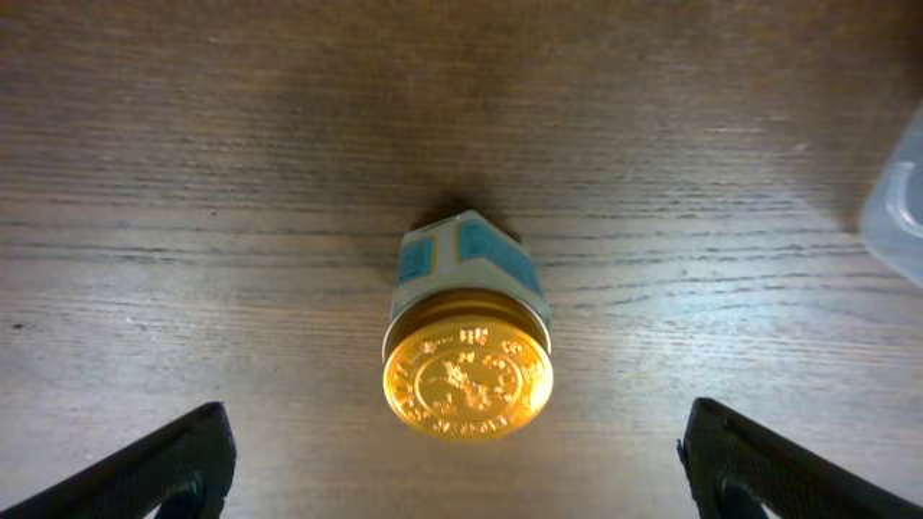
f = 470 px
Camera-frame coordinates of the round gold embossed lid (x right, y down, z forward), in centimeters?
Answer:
(0.1, 2.7, 10.5)
